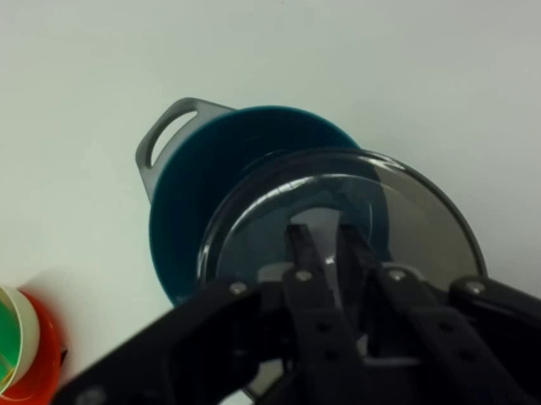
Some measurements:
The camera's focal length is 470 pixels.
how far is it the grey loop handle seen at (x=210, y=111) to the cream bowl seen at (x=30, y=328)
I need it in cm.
Just about 19.7 cm.
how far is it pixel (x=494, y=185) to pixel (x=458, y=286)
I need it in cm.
Just about 16.1 cm.
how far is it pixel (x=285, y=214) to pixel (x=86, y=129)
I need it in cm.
Just about 21.2 cm.
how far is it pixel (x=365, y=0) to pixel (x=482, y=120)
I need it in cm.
Just about 10.0 cm.
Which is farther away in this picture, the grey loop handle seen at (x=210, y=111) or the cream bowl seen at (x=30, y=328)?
I think the cream bowl.
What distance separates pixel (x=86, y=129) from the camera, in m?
It's roughly 0.336 m from the lens.
